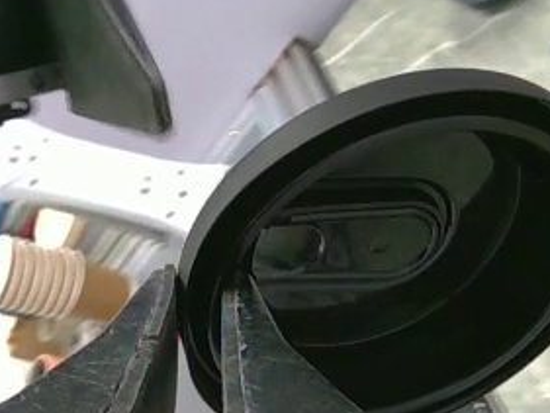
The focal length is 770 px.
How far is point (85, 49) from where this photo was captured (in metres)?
0.210

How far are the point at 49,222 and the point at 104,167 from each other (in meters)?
0.703

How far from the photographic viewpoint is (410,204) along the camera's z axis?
6.26 inches

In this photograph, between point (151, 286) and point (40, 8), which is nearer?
point (151, 286)

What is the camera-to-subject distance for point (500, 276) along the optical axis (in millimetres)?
171

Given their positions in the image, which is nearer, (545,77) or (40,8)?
(40,8)

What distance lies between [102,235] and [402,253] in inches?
40.24

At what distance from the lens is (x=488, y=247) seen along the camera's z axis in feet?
0.558

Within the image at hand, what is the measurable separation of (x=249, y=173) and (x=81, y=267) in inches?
34.13

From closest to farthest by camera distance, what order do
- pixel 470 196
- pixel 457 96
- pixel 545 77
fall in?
pixel 457 96 → pixel 470 196 → pixel 545 77

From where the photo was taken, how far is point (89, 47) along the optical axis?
0.206m

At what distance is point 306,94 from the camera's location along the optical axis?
2.753 feet

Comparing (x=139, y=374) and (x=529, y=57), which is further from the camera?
(x=529, y=57)

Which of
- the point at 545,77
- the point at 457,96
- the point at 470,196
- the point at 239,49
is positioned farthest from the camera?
the point at 239,49

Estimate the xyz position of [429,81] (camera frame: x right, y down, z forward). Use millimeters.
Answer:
(24, -20, 124)

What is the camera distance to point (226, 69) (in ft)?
2.935

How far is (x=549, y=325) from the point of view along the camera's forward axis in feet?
0.545

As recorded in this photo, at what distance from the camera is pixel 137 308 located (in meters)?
0.121

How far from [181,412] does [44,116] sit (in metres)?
0.365

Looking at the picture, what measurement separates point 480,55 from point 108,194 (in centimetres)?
33.0

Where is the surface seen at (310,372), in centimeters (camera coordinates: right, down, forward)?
(0.4, 2.0, 9.5)

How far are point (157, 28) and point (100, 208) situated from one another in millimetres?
309

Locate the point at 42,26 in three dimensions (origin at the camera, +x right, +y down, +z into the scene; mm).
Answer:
(-76, -58, 244)
